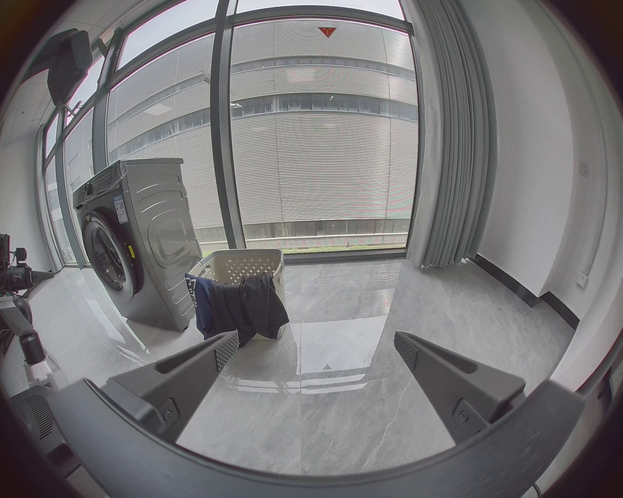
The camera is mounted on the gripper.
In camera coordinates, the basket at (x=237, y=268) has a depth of 0.816 metres.
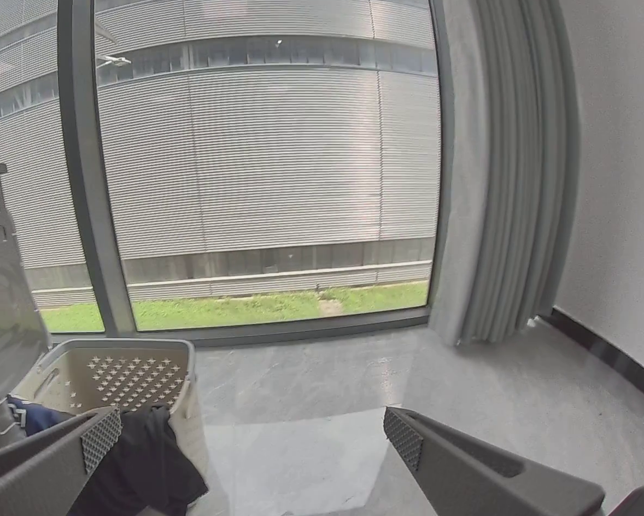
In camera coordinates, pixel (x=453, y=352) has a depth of 1.176 metres.
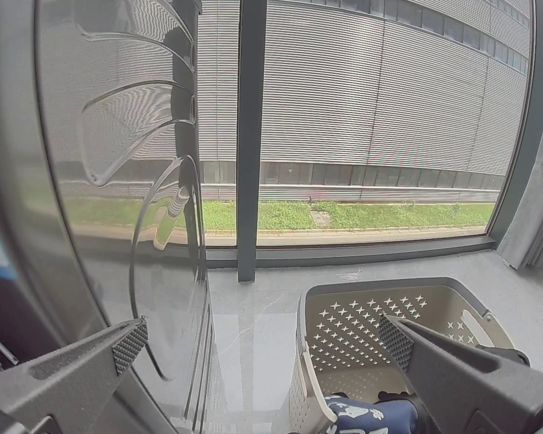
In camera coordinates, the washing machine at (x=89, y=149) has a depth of 0.110 metres.
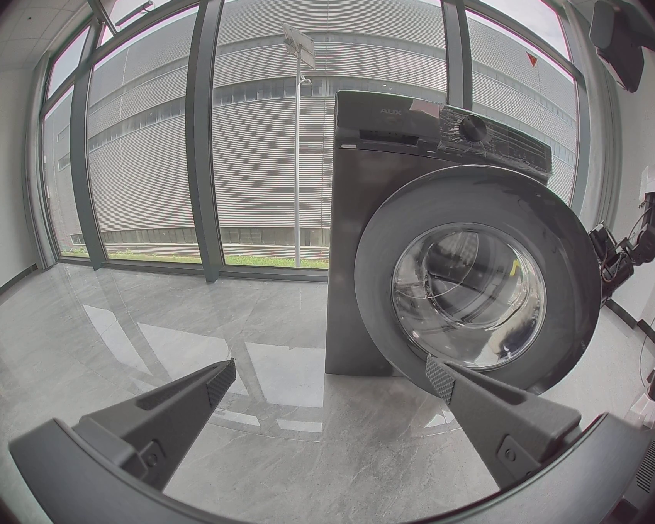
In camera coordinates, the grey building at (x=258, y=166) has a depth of 1.090 metres.
